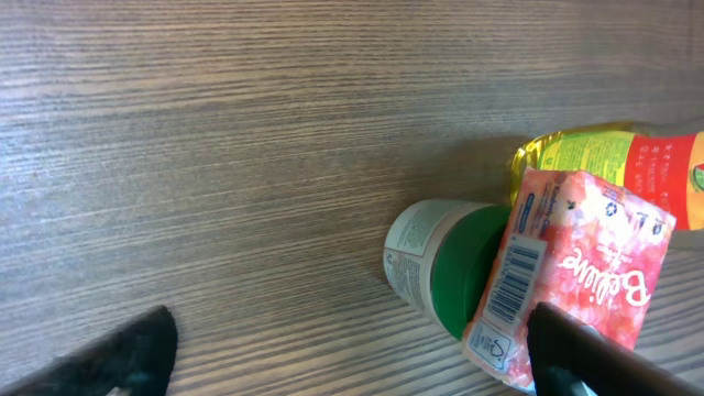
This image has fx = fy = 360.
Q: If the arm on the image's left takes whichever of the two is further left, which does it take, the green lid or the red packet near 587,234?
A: the green lid
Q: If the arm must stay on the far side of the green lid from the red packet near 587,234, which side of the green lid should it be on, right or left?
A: left
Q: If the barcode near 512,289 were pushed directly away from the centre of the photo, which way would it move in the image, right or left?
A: right
